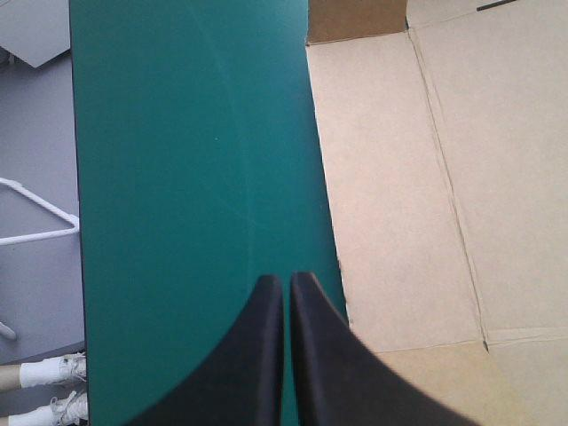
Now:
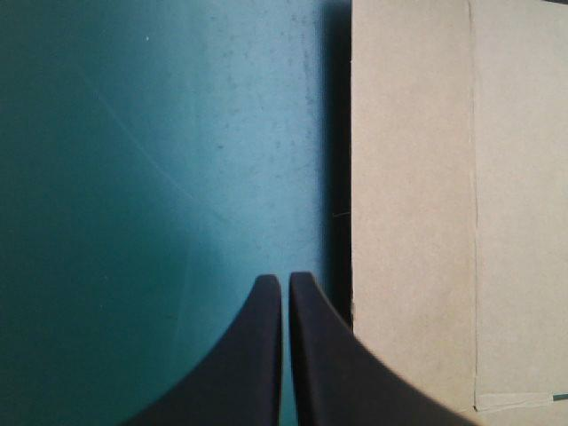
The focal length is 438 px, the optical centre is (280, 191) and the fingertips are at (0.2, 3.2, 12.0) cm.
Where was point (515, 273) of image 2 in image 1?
[500, 224]
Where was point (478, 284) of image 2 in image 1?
[463, 237]
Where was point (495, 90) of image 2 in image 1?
[448, 91]
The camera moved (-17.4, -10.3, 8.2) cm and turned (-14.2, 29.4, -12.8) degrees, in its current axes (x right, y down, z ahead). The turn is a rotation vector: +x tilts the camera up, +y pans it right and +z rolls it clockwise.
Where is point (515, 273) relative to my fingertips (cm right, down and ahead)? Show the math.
In image 1: (500, 224)
Lens distortion: small
Without the rotation = (500, 224) rotated by (14.2, -29.4, 12.8) degrees = (261, 135)
Disparity in x = 261 - 515 = -254 px
Pixels from centre = 261 - 280 = -19 px
Depth = (focal length · move right - pixels from centre · move ahead) / disparity = (438 · (-17.4) - (-19) · 8.2) / (-254) = (-7621.2 - (-155.8)) / (-254) = -7465.4 / (-254) = 29.4 cm
Right of the camera ≈ 15.6 cm
Down from the camera ≈ 5.5 cm
Offset = (right, down, depth) - fingertips = (15.6, 5.5, 29.4) - (0.2, 3.2, 12.0) = (15.4, 2.3, 17.4) cm
Between the fingers? no
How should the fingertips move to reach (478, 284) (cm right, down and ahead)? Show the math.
In image 1: (463, 237)
Lens distortion: small
Without the rotation = (463, 237) rotated by (14.2, -29.4, 12.8) degrees = (227, 139)
Disparity in x = 227 - 478 = -251 px
Pixels from centre = 227 - 280 = -53 px
Depth = (focal length · move right - pixels from centre · move ahead) / disparity = (438 · (-17.4) - (-53) · 8.2) / (-251) = (-7621.2 - (-434.6)) / (-251) = -7186.6 / (-251) = 28.6 cm
Right of the camera = (x - centre x) · depth / focal length = (478 - 280) · 28.6 / 438 = 12.9 cm
Down from the camera = (y - centre y) · depth / focal length = (284 - 191) · 28.6 / 438 = 6.1 cm
Offset = (right, down, depth) - fingertips = (12.9, 6.1, 28.6) - (0.2, 3.2, 12.0) = (12.7, 2.9, 16.6) cm
Between the fingers? no
